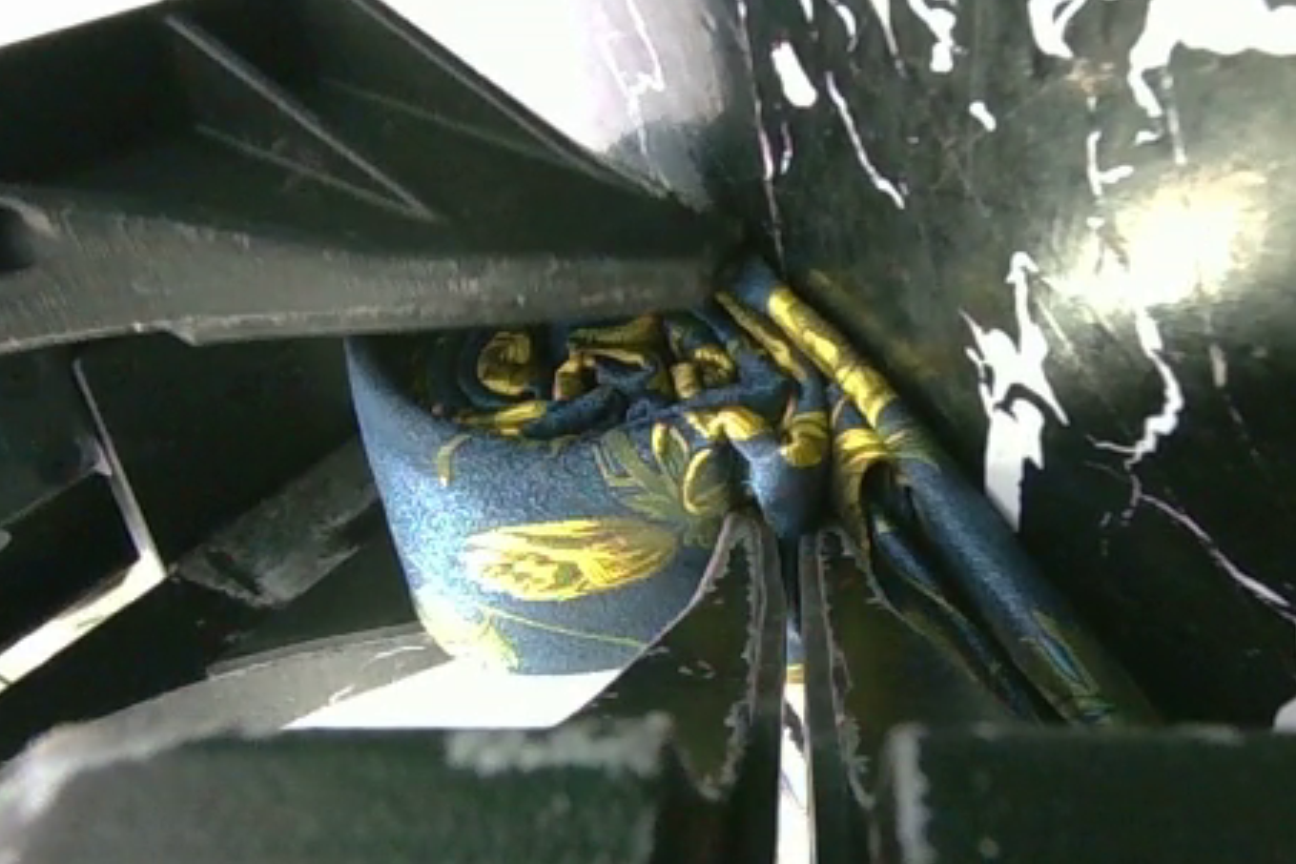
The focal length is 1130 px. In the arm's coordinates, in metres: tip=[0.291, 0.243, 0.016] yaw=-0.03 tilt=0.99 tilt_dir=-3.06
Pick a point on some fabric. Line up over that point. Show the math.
Fabric: at (559, 470)
Where the gripper would land: (796, 530)
Gap right in the image ~ -0.015 m
Gap up in the image ~ 0.018 m
Image right, in the arm's axes = (cos(yaw), sin(yaw)) = (cos(-0.03), sin(-0.03)) = (1.000, -0.030)
Image up, in the arm's axes = (-sin(yaw), cos(yaw)) = (0.030, 1.000)
Move = gap right * image right + gap up * image up = -0.015 * (1.000, -0.030) + 0.018 * (0.030, 1.000) = (-0.014, 0.018) m
Target = tip + move = (0.291, 0.243) + (-0.014, 0.018) = (0.277, 0.261) m
Length of the move = sqrt((-0.014)**2 + 0.018**2) = 0.023 m
Lined up to begin with (within 0.02 m)? 0.023 >= 0.02, so no
